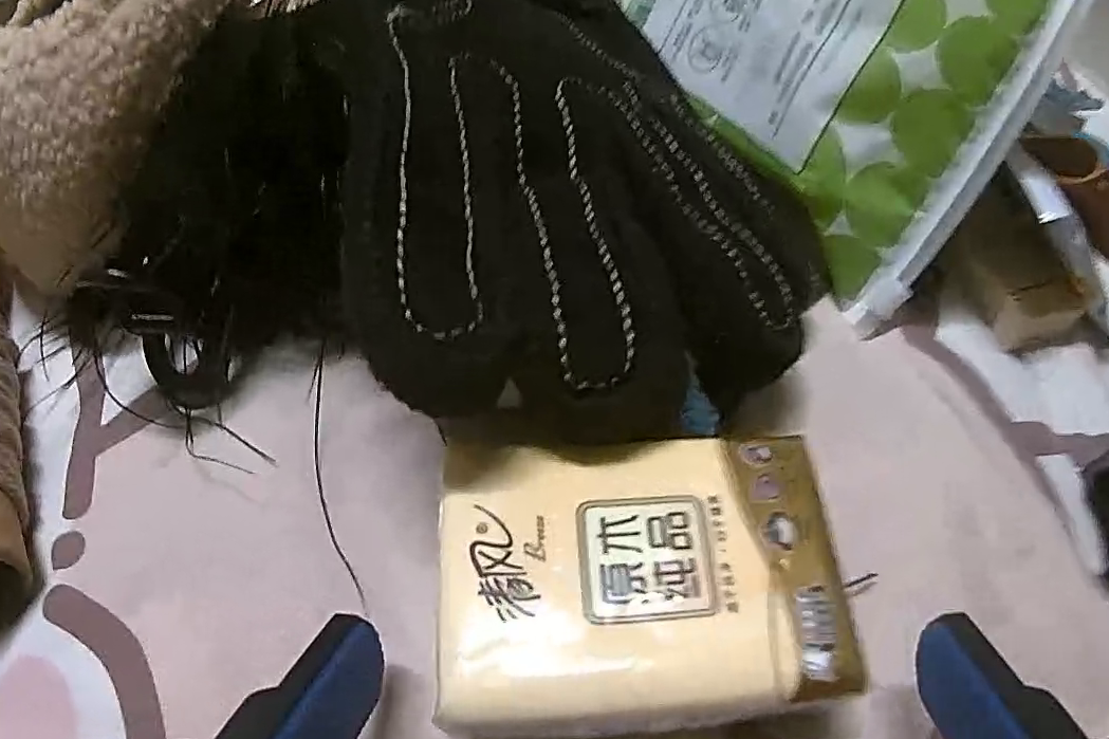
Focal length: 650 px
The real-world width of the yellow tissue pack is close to 2.7 in.
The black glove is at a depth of 4.8 in.
